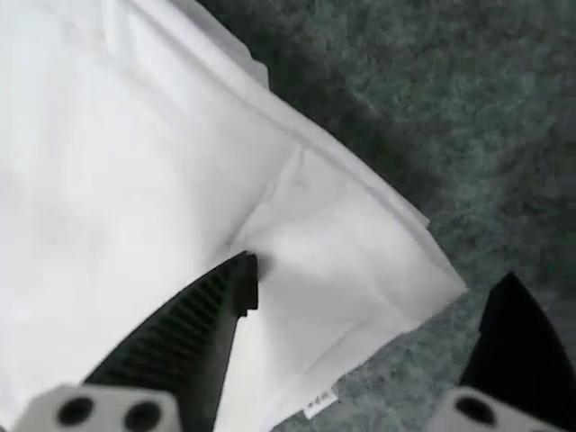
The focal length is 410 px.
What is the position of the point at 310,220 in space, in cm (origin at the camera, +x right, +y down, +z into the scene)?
(0.9, 0.3, 12.6)

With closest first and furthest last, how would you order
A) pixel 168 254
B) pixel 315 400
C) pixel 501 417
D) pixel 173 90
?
1. pixel 501 417
2. pixel 173 90
3. pixel 168 254
4. pixel 315 400

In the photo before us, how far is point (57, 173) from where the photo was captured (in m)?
0.130

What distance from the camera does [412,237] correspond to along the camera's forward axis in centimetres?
12.2

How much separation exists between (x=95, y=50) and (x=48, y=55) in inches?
0.57

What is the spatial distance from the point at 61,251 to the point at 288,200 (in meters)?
0.084

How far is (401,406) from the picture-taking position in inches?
6.29

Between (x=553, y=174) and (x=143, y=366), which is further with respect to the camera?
(x=553, y=174)

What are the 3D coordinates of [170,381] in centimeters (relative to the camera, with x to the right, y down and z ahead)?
(-2.3, 3.4, 8.3)

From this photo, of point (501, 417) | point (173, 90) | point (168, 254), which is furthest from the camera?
point (168, 254)

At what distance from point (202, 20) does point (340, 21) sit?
0.037m

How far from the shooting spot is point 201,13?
111 mm

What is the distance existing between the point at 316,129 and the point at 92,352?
118mm

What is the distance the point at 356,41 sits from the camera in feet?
0.361

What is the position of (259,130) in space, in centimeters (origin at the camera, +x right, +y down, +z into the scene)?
(-0.7, -2.3, 11.7)

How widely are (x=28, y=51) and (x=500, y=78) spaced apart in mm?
131

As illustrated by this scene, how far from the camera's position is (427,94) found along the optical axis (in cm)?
11.4

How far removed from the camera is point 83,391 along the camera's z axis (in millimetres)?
75

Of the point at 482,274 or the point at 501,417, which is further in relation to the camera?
the point at 482,274

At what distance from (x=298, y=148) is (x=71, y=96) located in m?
0.068

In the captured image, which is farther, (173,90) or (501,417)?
(173,90)

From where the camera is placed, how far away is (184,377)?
0.084m

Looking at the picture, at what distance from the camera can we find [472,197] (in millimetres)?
124
